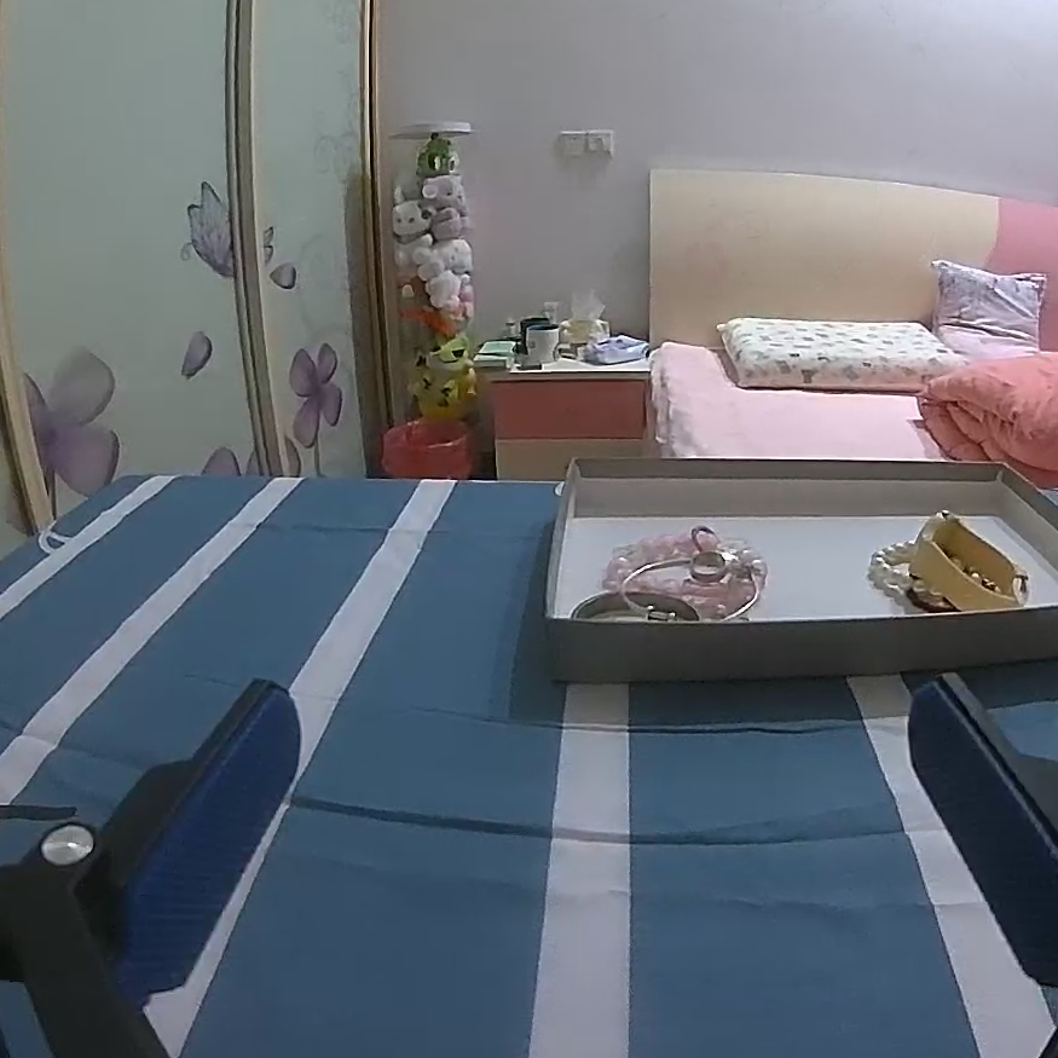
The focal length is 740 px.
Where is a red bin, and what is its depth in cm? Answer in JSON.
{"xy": [425, 449], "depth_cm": 203.9}
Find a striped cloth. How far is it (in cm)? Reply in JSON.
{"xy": [559, 972], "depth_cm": 19.0}
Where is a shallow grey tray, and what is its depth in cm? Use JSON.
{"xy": [814, 519], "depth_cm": 49.7}
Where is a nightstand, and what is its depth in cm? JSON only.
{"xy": [572, 410], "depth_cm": 210.7}
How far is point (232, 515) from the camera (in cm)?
50.0
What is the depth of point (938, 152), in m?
2.120
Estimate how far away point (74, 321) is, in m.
0.905
